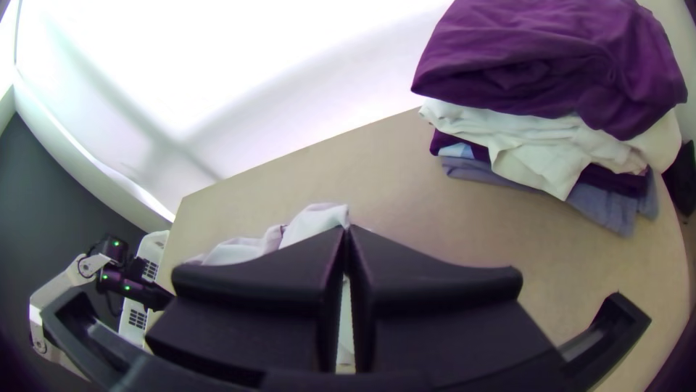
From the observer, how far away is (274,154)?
2.226 ft

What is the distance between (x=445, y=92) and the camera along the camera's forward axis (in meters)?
0.220

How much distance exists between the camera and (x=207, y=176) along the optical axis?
783 mm

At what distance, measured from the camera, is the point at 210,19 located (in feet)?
1.227

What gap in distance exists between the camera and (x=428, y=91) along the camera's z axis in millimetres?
231

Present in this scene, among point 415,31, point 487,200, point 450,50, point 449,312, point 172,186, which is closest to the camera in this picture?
point 449,312

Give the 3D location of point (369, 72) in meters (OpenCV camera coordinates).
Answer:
(0.041, -0.187, 0.471)

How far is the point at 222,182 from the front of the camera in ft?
2.174

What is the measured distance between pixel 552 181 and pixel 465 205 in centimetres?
11.9

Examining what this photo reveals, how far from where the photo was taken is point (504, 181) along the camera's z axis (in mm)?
268

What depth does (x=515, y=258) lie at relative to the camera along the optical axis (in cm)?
21.7

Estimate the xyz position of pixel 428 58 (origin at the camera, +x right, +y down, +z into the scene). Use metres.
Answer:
(0.082, -0.111, 0.231)

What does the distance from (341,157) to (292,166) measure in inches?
4.80

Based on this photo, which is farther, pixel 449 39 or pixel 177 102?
pixel 177 102

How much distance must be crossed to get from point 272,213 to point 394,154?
25.6cm

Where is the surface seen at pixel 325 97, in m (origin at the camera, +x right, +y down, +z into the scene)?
(-0.051, -0.149, 0.526)

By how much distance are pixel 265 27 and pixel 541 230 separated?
53.8 centimetres

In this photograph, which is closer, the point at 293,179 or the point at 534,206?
the point at 534,206

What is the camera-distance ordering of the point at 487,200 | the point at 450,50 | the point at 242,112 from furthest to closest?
the point at 242,112 → the point at 487,200 → the point at 450,50

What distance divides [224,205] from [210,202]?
0.313 feet

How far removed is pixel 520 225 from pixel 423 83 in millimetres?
196

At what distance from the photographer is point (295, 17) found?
38.6 cm

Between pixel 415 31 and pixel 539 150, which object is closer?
pixel 539 150
